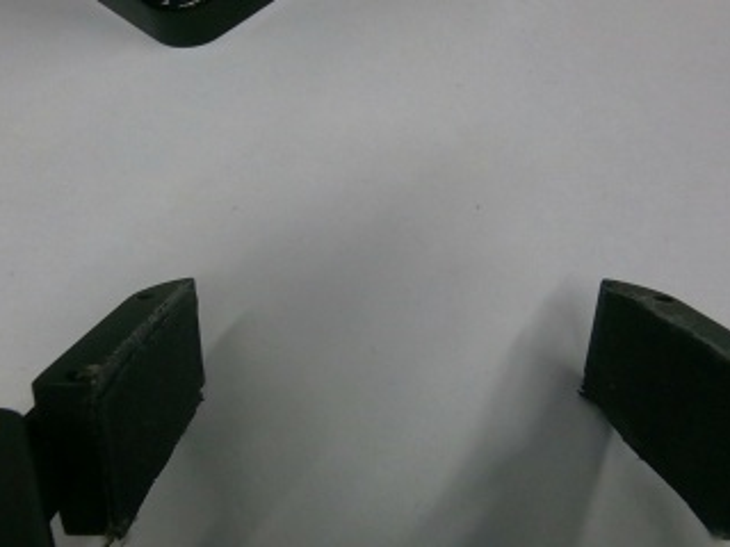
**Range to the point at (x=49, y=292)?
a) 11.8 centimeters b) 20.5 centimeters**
a)

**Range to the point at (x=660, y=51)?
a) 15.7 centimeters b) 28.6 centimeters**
a)

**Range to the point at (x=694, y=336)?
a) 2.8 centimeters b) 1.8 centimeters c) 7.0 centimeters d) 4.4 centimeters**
c)

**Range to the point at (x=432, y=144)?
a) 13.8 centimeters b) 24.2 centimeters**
a)

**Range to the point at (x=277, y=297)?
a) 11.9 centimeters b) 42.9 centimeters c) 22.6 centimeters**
a)

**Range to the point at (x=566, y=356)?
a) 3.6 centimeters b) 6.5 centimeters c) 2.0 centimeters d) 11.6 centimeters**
d)

